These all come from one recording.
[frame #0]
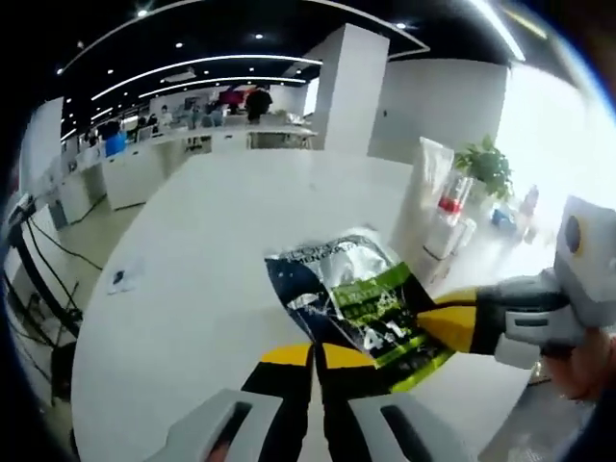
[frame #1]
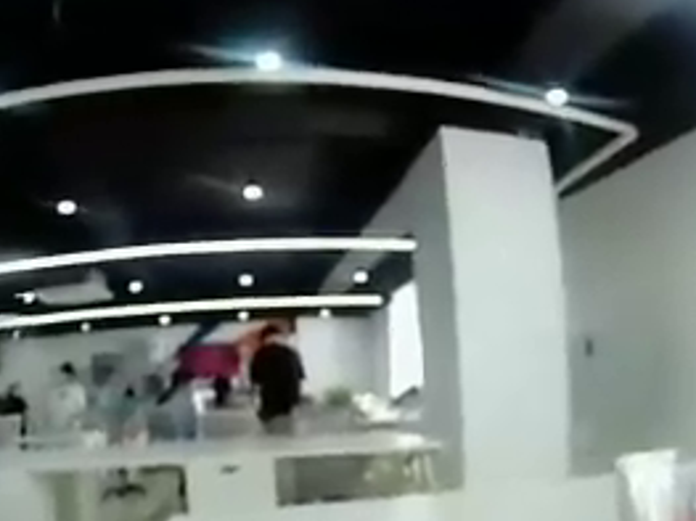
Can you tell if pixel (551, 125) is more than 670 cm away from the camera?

No.

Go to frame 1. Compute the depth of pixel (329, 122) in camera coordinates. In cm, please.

335.8 cm.

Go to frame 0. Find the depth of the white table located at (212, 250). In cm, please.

27.3 cm.

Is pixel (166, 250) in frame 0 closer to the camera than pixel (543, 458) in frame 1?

Yes.

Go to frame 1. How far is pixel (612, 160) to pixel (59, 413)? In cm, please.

487.4 cm.

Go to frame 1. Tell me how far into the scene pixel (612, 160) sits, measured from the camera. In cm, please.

336.3 cm.

